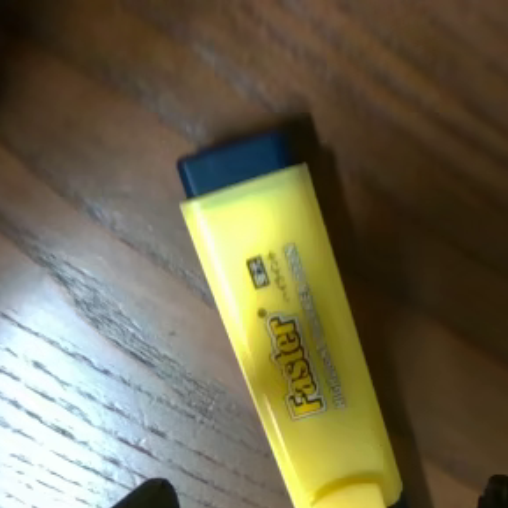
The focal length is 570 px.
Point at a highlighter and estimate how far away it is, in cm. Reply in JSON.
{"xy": [250, 208], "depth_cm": 10.6}
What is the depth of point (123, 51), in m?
0.111
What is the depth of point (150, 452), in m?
0.133
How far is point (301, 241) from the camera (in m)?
0.109
